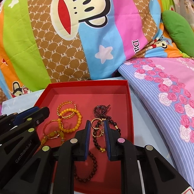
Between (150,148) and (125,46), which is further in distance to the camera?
(125,46)

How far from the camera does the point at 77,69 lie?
28.1cm

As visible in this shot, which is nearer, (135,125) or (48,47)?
(135,125)

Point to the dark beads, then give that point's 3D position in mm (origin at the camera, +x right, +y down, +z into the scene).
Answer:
(95, 141), at (-3, 88, 170)

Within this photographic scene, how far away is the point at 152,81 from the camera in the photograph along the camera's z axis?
0.221 m

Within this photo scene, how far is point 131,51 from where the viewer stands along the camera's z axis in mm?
291

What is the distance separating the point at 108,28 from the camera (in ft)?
0.777

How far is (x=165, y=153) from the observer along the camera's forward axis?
121 millimetres

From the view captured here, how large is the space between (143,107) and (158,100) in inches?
1.90

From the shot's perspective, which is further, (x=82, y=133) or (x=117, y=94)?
(x=117, y=94)

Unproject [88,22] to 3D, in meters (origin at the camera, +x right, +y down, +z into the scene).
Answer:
(-0.025, -0.220, 0.209)

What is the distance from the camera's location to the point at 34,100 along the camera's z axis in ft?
0.980

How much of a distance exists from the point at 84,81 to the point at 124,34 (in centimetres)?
21.7

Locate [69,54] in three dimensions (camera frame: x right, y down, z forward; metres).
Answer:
(-0.084, -0.131, 0.254)

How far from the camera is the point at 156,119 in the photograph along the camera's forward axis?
0.161 metres

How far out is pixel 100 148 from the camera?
0.517 feet

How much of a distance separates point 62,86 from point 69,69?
0.192 feet

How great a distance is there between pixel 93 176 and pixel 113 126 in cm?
11.5
